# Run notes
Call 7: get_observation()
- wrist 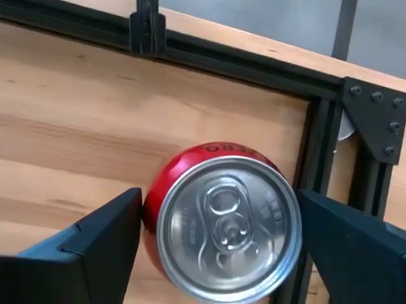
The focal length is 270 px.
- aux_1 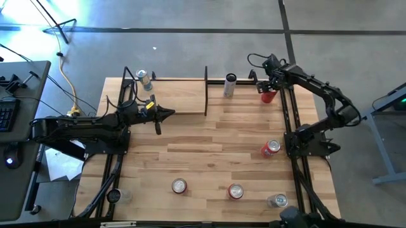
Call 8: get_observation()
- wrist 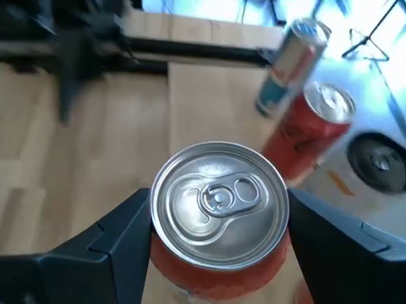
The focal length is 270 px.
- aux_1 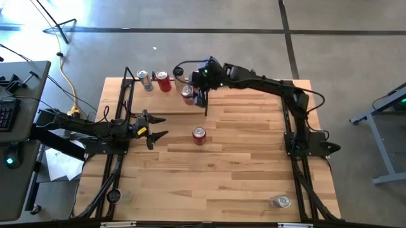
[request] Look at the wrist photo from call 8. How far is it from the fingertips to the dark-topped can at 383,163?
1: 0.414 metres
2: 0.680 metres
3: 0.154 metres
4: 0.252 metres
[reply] 3
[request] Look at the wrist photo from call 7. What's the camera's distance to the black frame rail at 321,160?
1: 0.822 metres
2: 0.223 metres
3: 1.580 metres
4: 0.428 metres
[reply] 2
